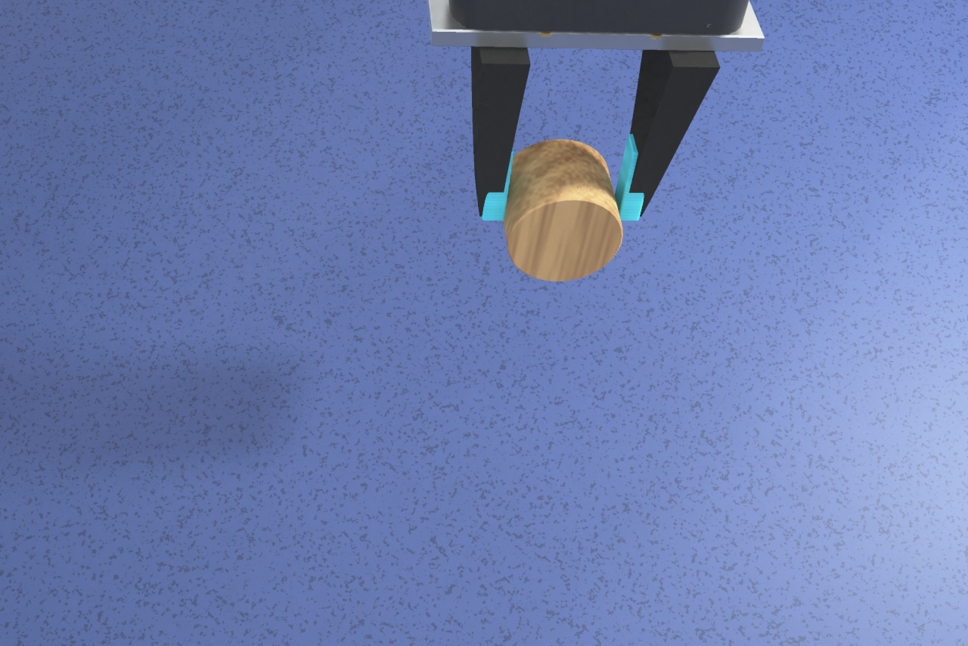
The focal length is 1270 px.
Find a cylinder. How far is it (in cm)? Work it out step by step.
Pixel: (561, 211)
Opposite edges: (548, 140), (571, 279)
Apparent size = sqrt((571 - 548)**2 + (279 - 140)**2) = 141 px
Real size ~ 5.0 cm
Distance from the camera = focal length * real size / apparent size = 1270 * 5.0 / 141 = 45.0 cm
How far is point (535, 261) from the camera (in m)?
0.447
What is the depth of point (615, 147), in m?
0.600
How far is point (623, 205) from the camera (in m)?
0.445
